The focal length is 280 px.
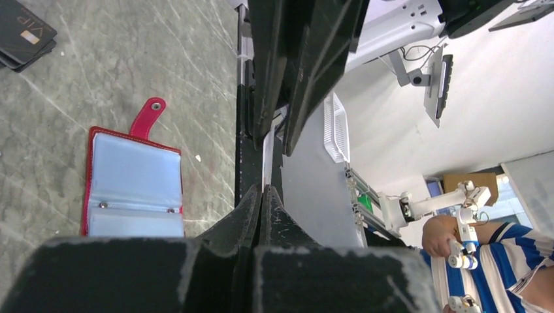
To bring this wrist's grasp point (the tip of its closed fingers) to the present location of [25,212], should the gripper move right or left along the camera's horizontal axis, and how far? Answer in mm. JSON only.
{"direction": "left", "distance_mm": 183}

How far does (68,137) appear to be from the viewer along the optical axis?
0.253m

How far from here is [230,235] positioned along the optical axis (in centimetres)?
8.1

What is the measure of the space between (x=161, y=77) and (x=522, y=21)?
76.4cm

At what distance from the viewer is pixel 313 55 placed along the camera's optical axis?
0.135 metres

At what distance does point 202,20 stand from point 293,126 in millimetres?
460

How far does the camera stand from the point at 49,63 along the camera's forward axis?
26.1 cm

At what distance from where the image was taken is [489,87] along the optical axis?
1331 mm

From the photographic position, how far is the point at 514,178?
7.376 feet

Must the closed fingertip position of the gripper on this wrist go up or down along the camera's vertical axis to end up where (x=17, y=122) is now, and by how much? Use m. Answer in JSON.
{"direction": "up", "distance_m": 0.046}

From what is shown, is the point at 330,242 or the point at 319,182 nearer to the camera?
the point at 330,242

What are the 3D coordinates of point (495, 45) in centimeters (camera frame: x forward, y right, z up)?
(108.3, 85.2, 43.9)

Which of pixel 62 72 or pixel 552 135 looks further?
pixel 552 135

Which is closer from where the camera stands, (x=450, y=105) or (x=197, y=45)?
(x=197, y=45)

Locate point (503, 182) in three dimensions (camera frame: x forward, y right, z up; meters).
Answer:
(2.282, 1.859, -0.197)

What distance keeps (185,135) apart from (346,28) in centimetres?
27.5

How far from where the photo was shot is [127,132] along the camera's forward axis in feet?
1.003

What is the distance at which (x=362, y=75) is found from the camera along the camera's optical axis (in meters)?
1.161

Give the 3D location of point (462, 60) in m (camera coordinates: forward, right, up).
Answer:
(1.146, 0.767, 0.400)

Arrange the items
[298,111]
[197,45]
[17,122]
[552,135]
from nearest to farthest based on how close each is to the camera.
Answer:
[298,111] → [17,122] → [197,45] → [552,135]

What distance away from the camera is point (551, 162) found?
216.8cm

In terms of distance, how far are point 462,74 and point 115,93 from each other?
4.548 feet

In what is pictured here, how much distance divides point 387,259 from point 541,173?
2.979 metres

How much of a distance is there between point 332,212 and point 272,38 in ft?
2.063

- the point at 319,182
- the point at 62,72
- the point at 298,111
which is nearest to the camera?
the point at 298,111

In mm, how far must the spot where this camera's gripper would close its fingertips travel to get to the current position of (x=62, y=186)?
195

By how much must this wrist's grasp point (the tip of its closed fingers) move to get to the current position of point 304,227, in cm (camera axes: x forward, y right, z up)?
(41.5, 6.2, -12.1)
